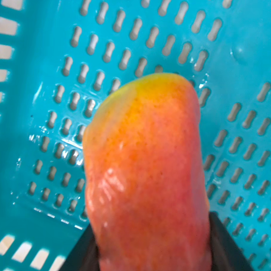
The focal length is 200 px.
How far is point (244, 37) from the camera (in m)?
0.097
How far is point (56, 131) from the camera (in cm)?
11.4
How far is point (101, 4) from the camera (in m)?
0.098
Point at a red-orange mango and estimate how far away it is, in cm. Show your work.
Pixel: (144, 158)
Endpoints: (85, 190), (204, 185)
Size in pixels = sqrt((204 - 85)^2 + (190 - 185)^2) = 119 px
True size ≈ 4.4 cm
Depth = focal length * true size / size in pixels = 200 * 4.4 / 119 = 7.4 cm
